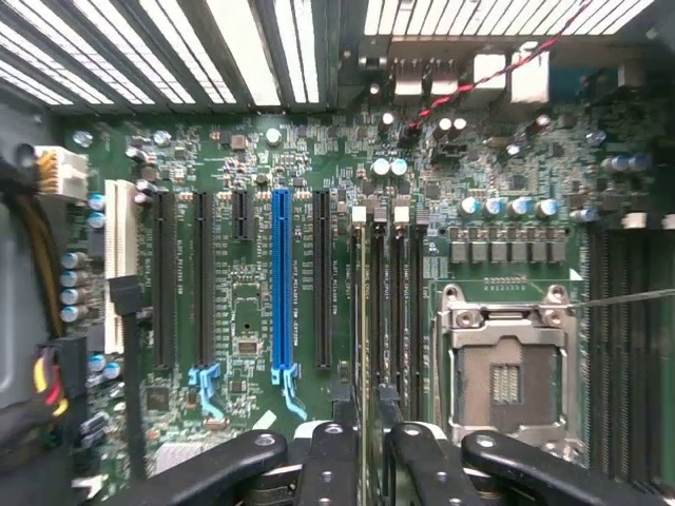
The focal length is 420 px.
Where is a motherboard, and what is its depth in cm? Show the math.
Location: (364, 250)
Edge pixels: (65, 308), (598, 283)
Size in pixels = sqrt((598 - 65)^2 + (308 - 283)^2) = 534 px
Actual size ≈ 27.7 cm
Depth = focal length * actual size / size in pixels = 420 * 27.7 / 534 = 21.8 cm
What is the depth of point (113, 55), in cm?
15.7
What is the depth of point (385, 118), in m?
0.208
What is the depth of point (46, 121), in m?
0.213
